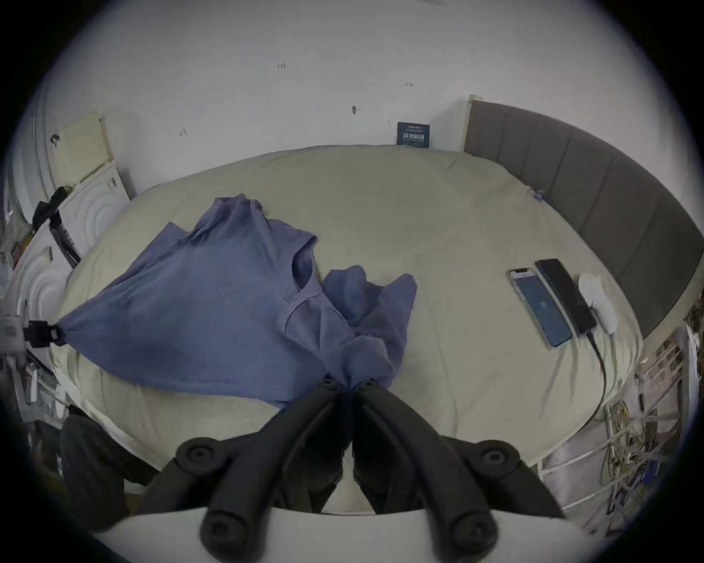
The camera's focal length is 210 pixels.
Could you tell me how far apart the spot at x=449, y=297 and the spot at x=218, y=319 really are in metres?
A string stretched from the spot at x=449, y=297 to the spot at x=218, y=319 would measure 0.298 m.
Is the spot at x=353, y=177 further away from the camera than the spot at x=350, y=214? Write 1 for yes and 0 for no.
1
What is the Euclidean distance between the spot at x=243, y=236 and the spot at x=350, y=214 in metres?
Going straight from the spot at x=243, y=236 to the spot at x=350, y=214 covers 0.200 m.
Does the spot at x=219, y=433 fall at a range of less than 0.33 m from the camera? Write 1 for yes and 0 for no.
1
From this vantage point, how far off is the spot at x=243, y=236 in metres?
The distance from the camera to the spot at x=243, y=236 is 0.328 m.
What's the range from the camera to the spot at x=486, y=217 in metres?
The camera is separated from the spot at x=486, y=217 by 0.369 m.
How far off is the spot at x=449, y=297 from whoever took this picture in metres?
Measured from the camera, the spot at x=449, y=297 is 0.253 m away.
